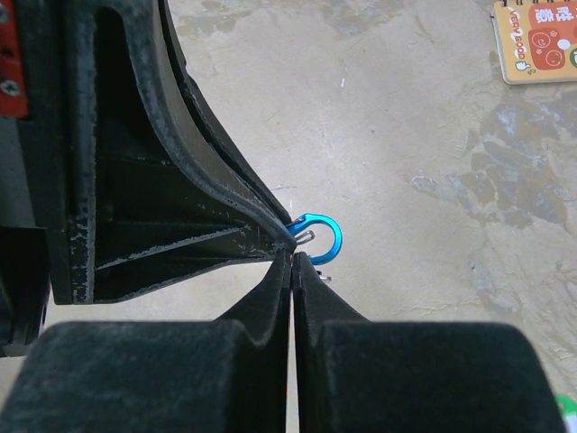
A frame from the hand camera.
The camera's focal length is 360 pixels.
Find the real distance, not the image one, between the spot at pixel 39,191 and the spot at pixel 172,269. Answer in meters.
Straight line: 0.064 meters.

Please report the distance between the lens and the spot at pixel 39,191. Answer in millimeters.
About 69 millimeters.

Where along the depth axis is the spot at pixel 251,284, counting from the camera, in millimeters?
It's about 270 millimeters away.

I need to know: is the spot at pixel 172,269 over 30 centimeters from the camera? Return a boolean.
False

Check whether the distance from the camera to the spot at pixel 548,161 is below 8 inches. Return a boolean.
False

